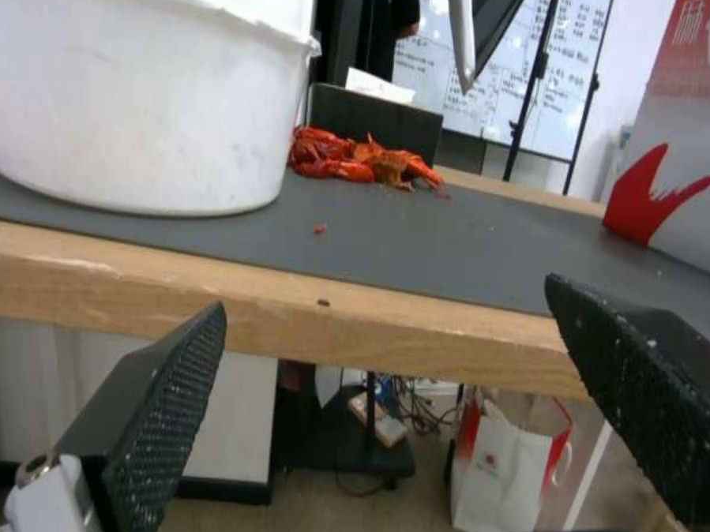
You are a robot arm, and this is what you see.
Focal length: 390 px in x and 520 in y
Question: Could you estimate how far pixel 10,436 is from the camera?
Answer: 924 millimetres

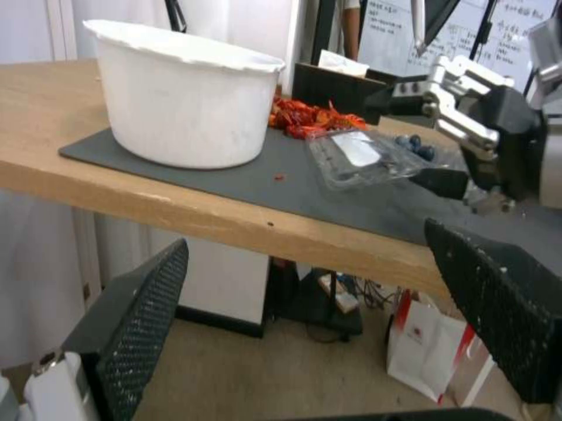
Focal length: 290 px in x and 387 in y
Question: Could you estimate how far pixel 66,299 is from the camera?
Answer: 944 millimetres

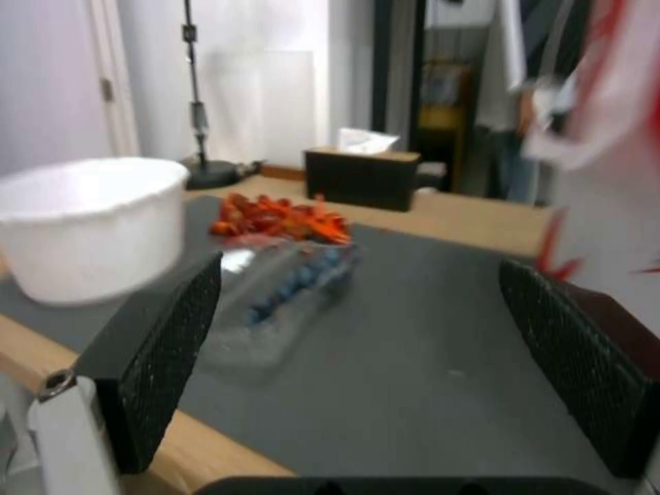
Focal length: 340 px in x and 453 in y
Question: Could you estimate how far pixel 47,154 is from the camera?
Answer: 862 millimetres

